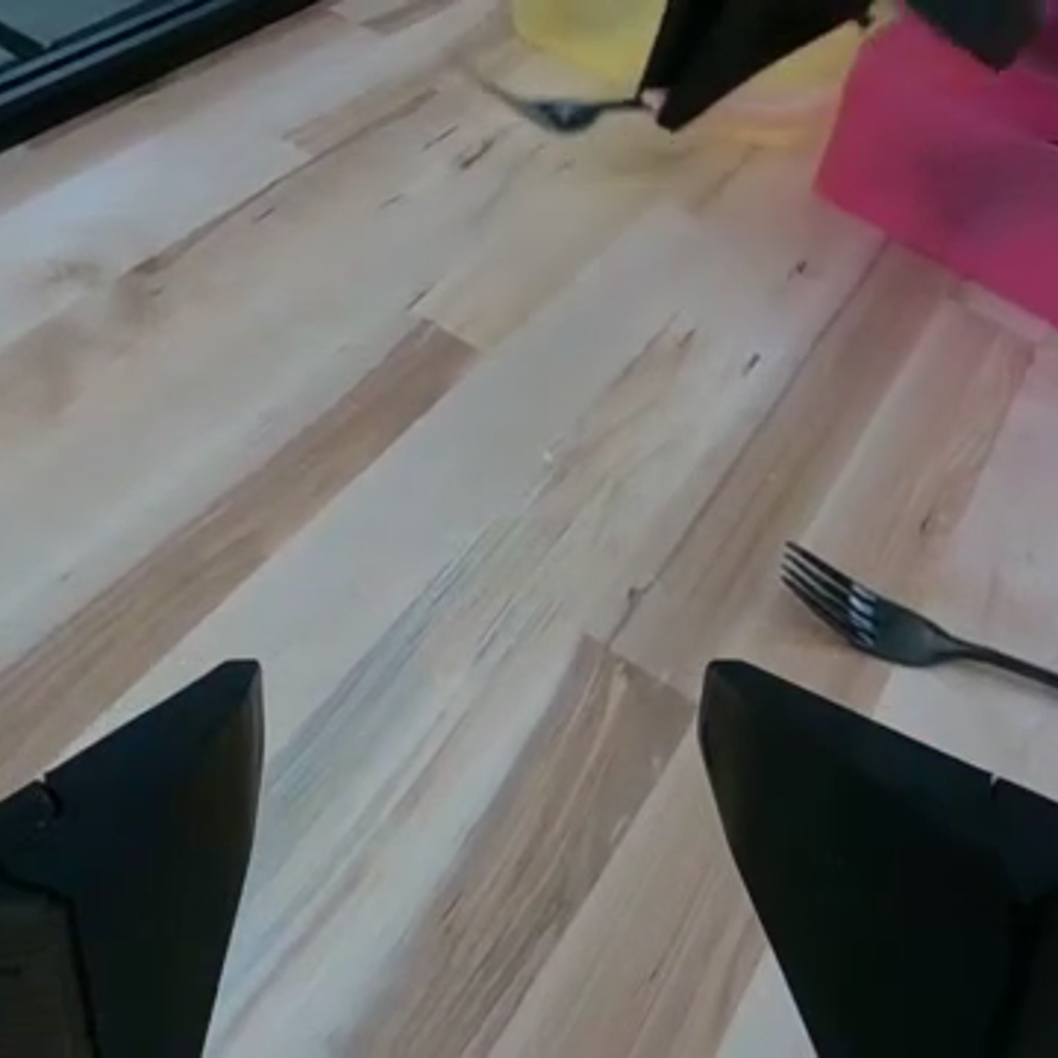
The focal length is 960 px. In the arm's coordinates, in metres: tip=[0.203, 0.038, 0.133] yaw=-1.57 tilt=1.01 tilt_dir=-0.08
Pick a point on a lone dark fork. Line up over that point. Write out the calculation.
Lone dark fork: at (1050, 674)
Where the gripper would land: (363, 992)
Gap right in the image: about 0.217 m
Gap up in the image: about 0.097 m
Image right, in the arm's axes = (cos(yaw), sin(yaw)) = (cos(-1.57), sin(-1.57)) = (0.001, -1.000)
Image up, in the arm's axes = (-sin(yaw), cos(yaw)) = (1.000, 0.001)
Move = gap right * image right + gap up * image up = 0.217 * (0.001, -1.000) + 0.097 * (1.000, 0.001) = (0.097, -0.217) m
Goal = tip + move = (0.203, 0.038) + (0.097, -0.217) = (0.300, -0.179) m
Length of the move = sqrt(0.097^2 + (-0.217)^2) = 0.238 m
Lined up to begin with (within 0.02 m)? 0.238 >= 0.02, so no
